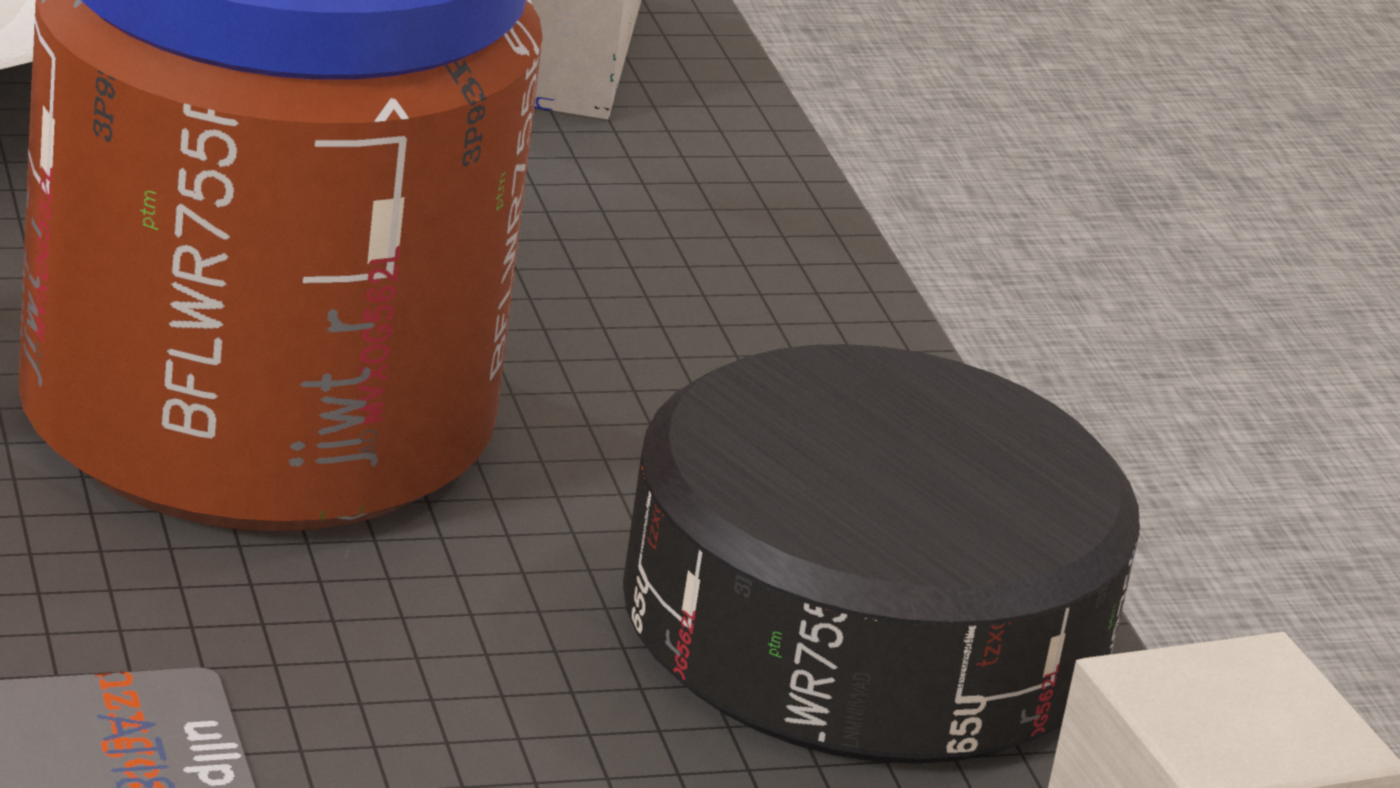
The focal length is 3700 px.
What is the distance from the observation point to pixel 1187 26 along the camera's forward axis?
299.3 cm

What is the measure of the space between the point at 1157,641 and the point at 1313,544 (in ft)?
0.566

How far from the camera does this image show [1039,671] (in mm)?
604

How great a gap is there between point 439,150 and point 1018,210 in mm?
2076

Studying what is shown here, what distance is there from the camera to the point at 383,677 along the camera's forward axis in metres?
0.610

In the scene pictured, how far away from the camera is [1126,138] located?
279.5 centimetres

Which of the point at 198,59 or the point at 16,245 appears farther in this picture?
the point at 16,245

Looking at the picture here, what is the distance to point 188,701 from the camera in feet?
1.956

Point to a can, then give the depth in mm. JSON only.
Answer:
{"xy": [877, 551], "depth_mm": 598}

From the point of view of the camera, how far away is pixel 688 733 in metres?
0.608

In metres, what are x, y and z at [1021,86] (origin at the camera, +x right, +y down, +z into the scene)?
(0.248, -0.237, 2.851)

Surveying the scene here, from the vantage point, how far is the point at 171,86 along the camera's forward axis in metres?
0.599

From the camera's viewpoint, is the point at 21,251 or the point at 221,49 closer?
the point at 221,49

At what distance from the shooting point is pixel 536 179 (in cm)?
77.2

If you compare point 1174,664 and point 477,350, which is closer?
point 1174,664

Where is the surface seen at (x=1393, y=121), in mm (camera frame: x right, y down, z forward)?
(540, -212, 2886)

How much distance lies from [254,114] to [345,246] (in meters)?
0.029

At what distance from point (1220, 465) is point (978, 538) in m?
1.807
